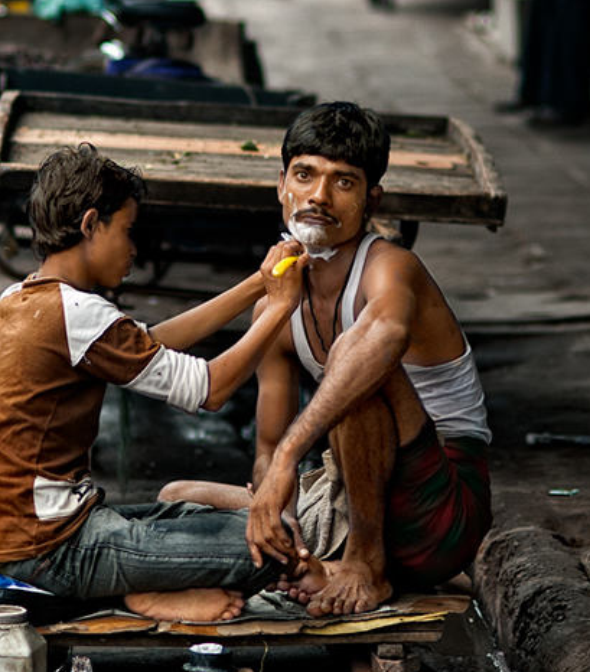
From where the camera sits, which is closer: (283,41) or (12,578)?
(12,578)

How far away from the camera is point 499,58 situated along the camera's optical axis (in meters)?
32.0

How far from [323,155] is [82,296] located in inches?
31.4

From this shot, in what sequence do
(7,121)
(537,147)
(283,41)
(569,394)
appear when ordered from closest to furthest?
1. (7,121)
2. (569,394)
3. (537,147)
4. (283,41)

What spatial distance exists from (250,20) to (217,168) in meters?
25.8

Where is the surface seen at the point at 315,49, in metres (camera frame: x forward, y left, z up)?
(32.09, -0.21, 2.96)

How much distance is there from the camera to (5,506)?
7.12 m

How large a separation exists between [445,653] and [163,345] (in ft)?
5.10

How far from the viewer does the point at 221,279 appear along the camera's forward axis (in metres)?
16.1

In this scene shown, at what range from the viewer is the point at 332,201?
7574 millimetres

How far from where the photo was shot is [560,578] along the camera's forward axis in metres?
8.38

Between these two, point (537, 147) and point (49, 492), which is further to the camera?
point (537, 147)

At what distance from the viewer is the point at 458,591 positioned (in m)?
7.67

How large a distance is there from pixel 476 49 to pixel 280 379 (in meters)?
25.5

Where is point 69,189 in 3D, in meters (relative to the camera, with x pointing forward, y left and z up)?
(7.11, 0.52, 0.34)

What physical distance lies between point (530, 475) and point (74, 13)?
27.4 feet

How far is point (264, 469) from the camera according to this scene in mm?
7723

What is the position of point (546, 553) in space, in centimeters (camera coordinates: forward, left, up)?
(881, -71, -62)

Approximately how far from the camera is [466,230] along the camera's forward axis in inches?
768

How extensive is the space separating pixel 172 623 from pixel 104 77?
17.9 feet

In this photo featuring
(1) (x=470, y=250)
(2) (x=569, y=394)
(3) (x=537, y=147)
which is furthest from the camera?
(3) (x=537, y=147)

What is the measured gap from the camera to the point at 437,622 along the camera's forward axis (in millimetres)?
7273
